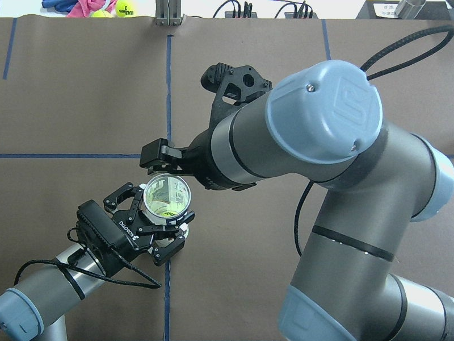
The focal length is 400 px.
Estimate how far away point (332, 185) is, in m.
0.358
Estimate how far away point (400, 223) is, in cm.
34.7
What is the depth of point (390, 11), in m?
1.100
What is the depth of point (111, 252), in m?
0.529
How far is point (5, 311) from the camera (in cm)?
52.8
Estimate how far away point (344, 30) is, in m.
1.029
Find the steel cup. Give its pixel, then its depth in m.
(406, 9), 1.078 m
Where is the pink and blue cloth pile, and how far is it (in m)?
(74, 8), 1.160 m
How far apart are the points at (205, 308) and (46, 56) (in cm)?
71.8
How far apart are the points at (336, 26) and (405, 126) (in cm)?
32.1
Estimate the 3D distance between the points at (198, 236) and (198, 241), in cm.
1.0
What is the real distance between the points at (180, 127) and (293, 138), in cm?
63.6
